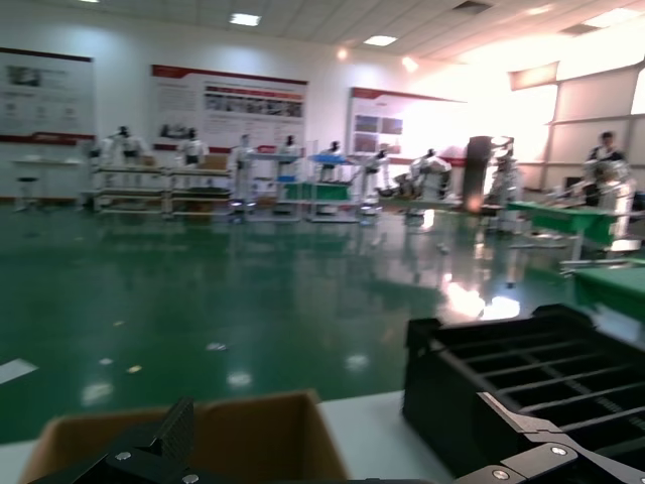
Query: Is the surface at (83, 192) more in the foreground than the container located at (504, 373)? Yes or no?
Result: No
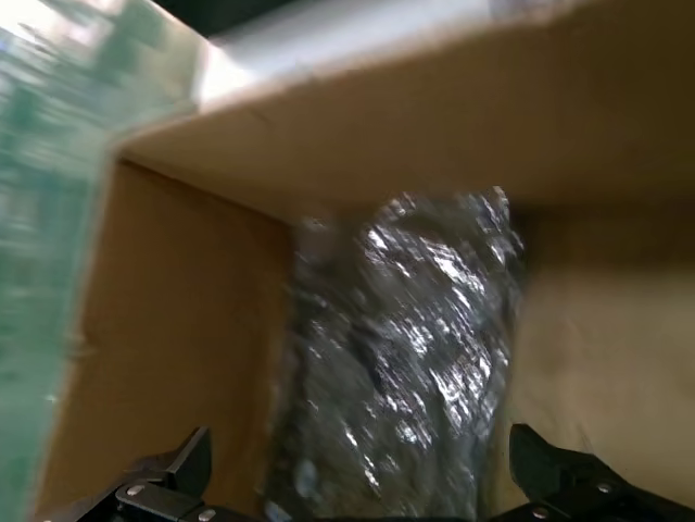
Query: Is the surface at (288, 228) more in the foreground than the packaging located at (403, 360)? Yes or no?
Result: No
